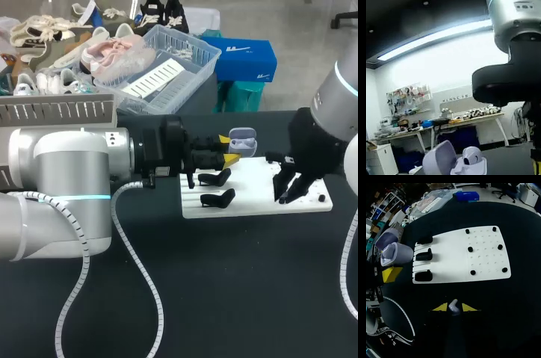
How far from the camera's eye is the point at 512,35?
19.3 centimetres

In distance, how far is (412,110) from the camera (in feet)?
11.043

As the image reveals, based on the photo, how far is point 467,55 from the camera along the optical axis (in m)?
3.255

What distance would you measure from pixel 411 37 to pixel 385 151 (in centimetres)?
224.7

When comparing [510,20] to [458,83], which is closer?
[510,20]

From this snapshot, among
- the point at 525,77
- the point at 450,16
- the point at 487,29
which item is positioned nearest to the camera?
the point at 525,77

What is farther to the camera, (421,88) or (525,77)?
(421,88)

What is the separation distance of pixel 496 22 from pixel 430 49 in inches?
135.33

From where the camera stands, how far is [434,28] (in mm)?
3008

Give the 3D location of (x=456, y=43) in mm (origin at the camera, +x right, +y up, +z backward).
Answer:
(47, 971, -3365)

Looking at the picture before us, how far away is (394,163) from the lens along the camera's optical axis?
2557mm

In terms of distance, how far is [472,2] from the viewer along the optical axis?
2839 millimetres

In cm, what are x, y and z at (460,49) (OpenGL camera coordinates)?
(12.8, 82.3, -332.0)

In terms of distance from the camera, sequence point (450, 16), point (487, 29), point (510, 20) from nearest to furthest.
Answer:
1. point (510, 20)
2. point (450, 16)
3. point (487, 29)

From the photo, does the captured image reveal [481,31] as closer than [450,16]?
No

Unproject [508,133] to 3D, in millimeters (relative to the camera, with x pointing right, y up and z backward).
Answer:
(1038, -846, -2780)

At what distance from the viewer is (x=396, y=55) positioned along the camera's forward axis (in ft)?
11.999

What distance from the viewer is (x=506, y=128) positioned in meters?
2.802

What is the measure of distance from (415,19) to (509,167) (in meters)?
3.370

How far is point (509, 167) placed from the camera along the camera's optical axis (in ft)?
1.306

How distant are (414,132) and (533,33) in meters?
2.781

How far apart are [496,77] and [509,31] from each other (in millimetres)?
73

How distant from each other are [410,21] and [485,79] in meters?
3.441
